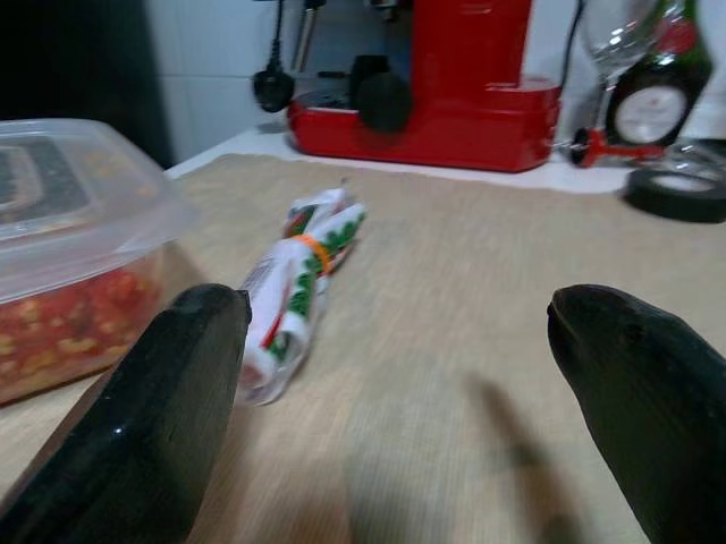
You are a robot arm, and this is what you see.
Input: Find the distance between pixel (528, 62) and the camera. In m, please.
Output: 0.524
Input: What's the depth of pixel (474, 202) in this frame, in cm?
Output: 33.6
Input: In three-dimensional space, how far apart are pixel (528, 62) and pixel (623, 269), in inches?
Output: 14.6
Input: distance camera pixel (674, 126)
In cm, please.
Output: 45.1
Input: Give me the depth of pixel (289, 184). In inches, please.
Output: 14.6
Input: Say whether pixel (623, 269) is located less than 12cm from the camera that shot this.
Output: no
